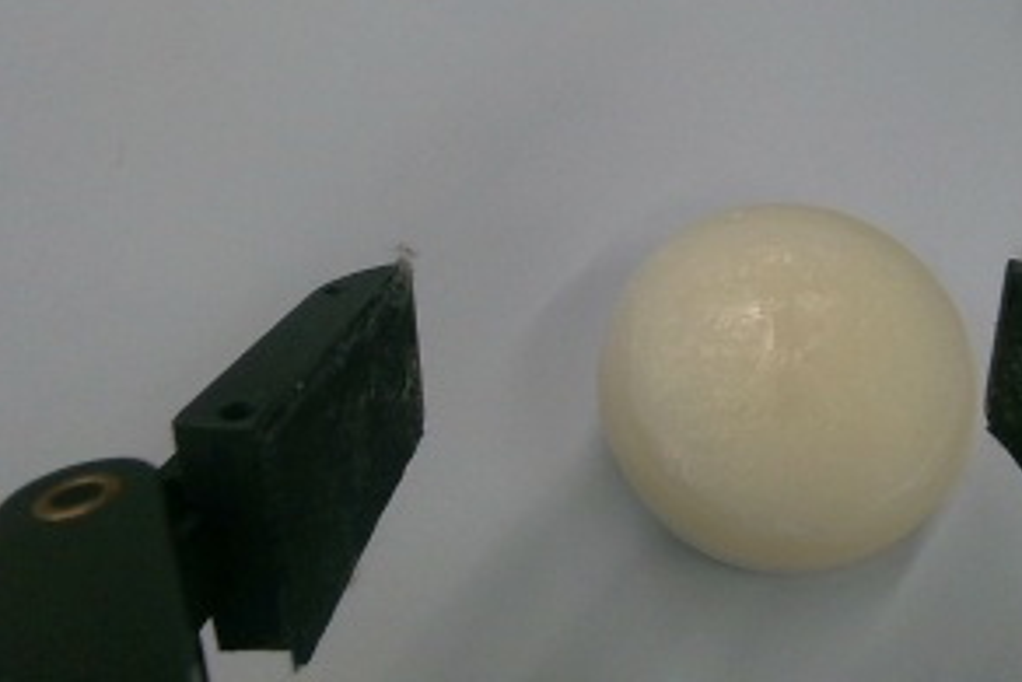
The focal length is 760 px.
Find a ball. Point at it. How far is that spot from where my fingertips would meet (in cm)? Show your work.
Where the fingertips would meet: at (691, 313), depth ≈ 11.4 cm
Ball: at (792, 382), depth ≈ 12.7 cm
Forward = object depth − fingertip depth = 12.7 − 11.4 = 1.3 cm
Right of the fingertips ≈ 1.8 cm
Down from the fingertips ≈ 1.3 cm
Total distance = √(forward² + right² + down²) = √(1.3² + 1.8² + 1.3²) = 2.6 cm
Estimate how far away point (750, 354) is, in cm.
13.0
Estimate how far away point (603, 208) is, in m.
0.185
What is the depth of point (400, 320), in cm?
9.1
